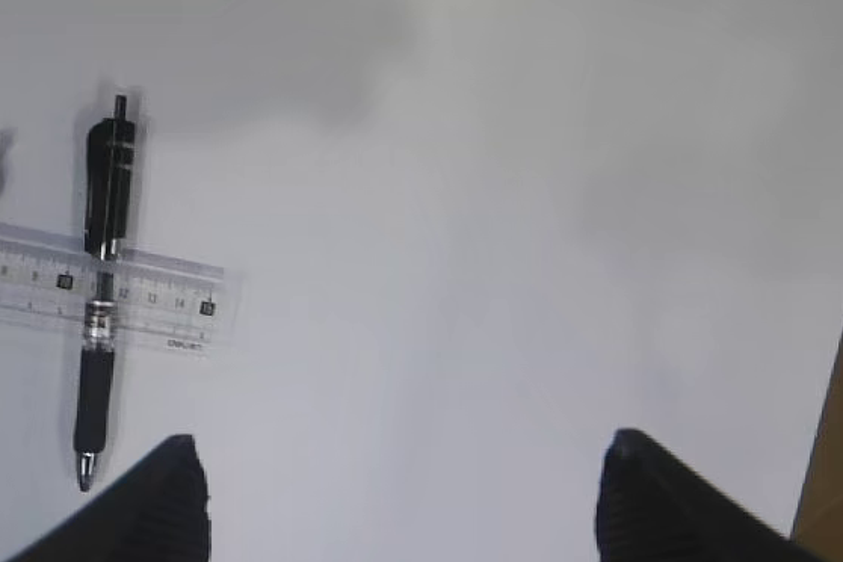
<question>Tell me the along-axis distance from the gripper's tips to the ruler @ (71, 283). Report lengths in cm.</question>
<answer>15.3 cm</answer>
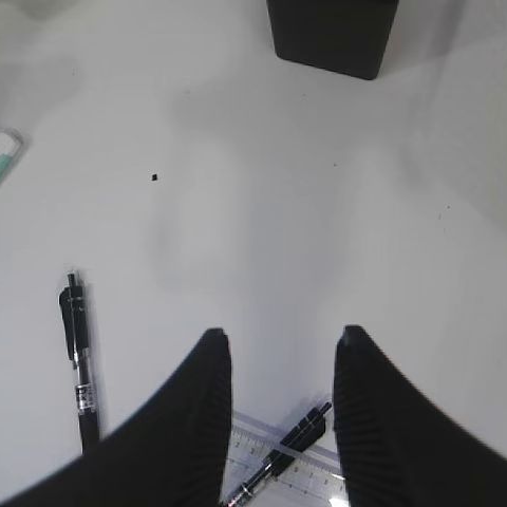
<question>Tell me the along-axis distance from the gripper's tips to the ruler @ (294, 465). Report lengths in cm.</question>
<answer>14.6 cm</answer>
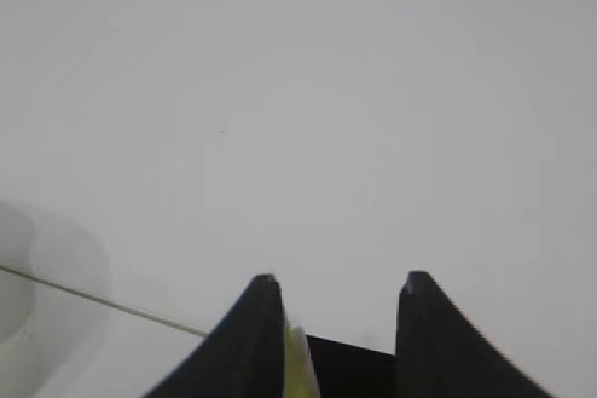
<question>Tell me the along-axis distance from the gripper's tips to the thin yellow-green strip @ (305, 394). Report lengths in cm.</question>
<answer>2.6 cm</answer>
